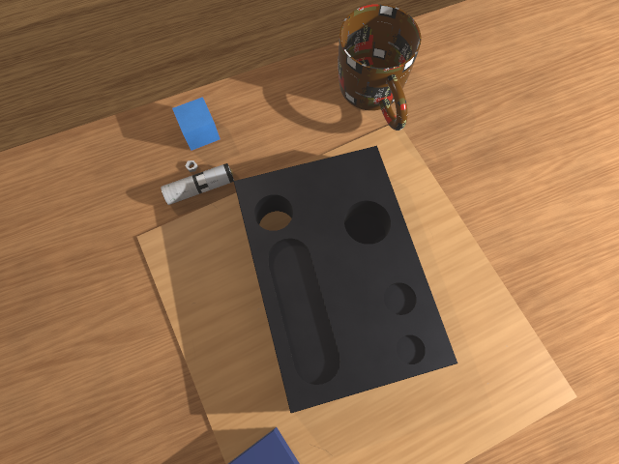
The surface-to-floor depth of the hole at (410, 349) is 0.4 centimeters.
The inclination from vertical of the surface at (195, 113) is 90 deg.
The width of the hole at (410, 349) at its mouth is 2.2 centimeters.
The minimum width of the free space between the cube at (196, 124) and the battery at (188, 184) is 3.3 centimeters.
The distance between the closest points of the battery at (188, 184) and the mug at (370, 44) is 13.7 centimeters.
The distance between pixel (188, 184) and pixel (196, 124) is 5.7 centimeters.
